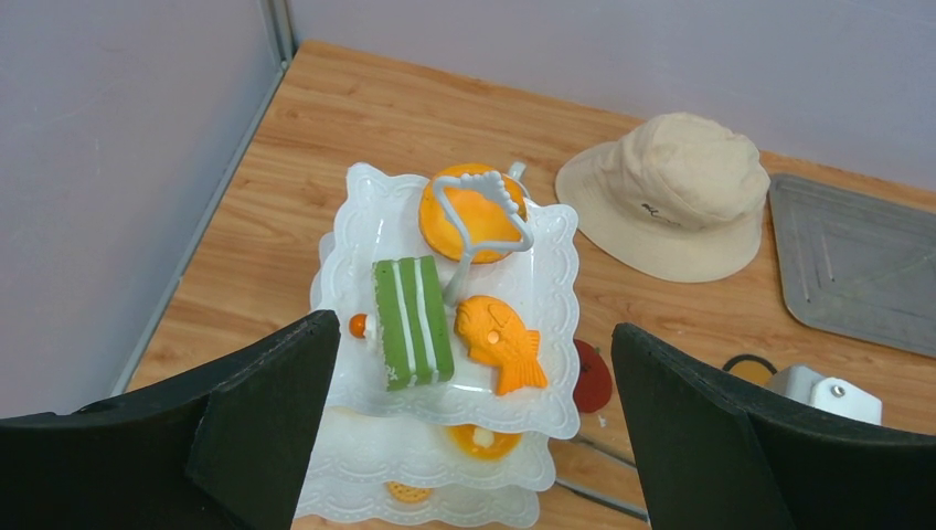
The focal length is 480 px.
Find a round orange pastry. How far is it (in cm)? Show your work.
Location: (486, 444)
Edge pixels: (450, 437), (513, 448)
Span in pixels = sqrt((513 - 450)^2 + (448 - 437)^2) = 64 px
True span ≈ 4.7 cm
Distance = focal length * true span / span in pixels = 480 * 4.7 / 64 = 35.2 cm
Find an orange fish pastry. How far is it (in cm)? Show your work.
Location: (501, 342)
Edge pixels: (469, 298), (535, 387)
Span in pixels = sqrt((535 - 469)^2 + (387 - 298)^2) = 111 px
True span ≈ 5.9 cm
Distance = focal length * true span / span in pixels = 480 * 5.9 / 111 = 25.5 cm
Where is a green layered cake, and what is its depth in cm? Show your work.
Location: (411, 308)
Edge pixels: (403, 258), (421, 383)
Span in pixels = sqrt((421 - 403)^2 + (383 - 258)^2) = 126 px
True span ≈ 6.5 cm
Distance = focal length * true span / span in pixels = 480 * 6.5 / 126 = 24.8 cm
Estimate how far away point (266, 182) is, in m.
0.588
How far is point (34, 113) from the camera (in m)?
0.346
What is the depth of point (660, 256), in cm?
62.0
